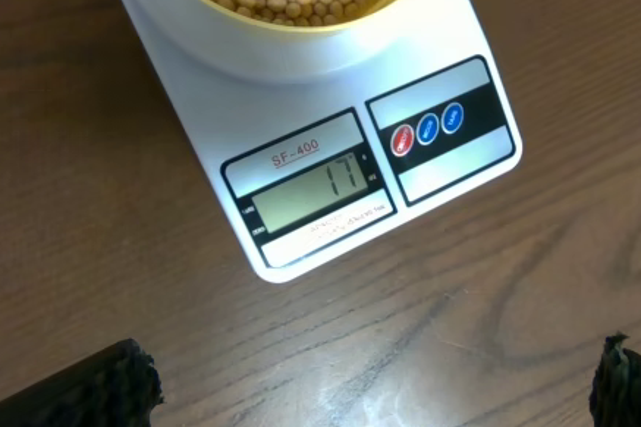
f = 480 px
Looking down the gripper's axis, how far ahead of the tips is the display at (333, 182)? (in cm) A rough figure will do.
Approximately 14 cm.

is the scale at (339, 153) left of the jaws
Yes.

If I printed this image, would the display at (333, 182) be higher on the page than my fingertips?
Yes.

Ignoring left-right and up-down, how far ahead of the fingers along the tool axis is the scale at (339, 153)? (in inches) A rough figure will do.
Approximately 6 in.

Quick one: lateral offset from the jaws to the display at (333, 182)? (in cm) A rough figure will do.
Left 2 cm.

